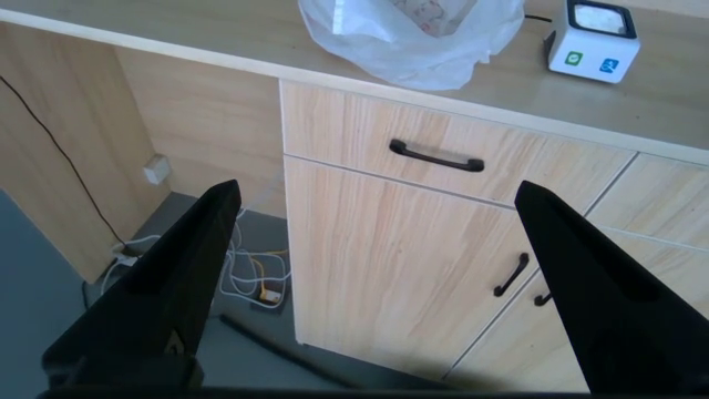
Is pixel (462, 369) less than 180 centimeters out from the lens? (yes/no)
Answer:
Yes
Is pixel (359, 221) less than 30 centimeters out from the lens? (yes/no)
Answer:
No
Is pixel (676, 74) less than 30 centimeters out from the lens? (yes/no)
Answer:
No
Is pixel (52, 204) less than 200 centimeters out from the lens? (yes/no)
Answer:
Yes
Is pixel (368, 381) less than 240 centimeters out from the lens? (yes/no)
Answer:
Yes
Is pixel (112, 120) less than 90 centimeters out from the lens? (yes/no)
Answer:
No
